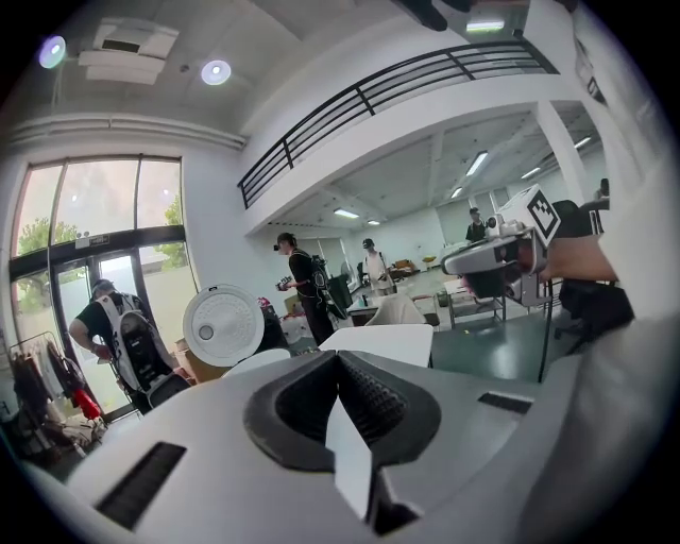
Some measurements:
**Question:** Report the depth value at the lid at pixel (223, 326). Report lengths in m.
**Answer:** 0.49 m

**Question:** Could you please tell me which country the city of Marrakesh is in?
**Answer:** Morocco

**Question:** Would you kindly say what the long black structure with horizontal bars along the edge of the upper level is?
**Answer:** It is a railing.

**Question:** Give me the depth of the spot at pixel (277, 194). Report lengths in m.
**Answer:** 3.09 m

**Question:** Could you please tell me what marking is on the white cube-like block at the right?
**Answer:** A black-and-white square pattern

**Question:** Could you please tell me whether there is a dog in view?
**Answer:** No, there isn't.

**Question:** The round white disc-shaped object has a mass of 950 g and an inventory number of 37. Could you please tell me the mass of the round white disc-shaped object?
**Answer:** 950 g

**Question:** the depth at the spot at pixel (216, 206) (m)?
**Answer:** 3.08 m

